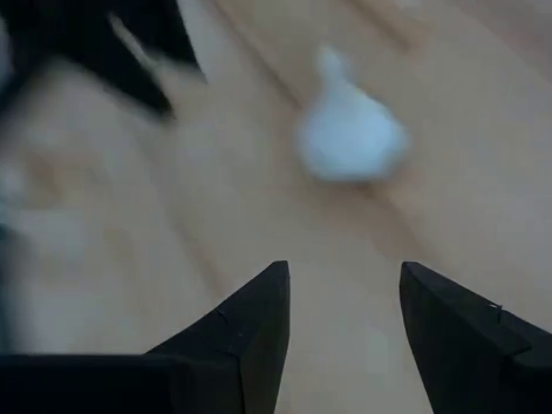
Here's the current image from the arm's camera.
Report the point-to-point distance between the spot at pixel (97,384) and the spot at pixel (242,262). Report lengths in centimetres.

roughly 23.1 centimeters

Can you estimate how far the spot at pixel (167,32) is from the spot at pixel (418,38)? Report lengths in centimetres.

Estimated: 15.5 centimeters.

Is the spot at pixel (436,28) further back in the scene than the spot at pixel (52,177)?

no

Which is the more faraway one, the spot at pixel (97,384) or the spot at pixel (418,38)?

The spot at pixel (418,38).

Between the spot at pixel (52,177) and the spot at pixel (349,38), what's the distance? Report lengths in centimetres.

Around 33.1 centimeters.

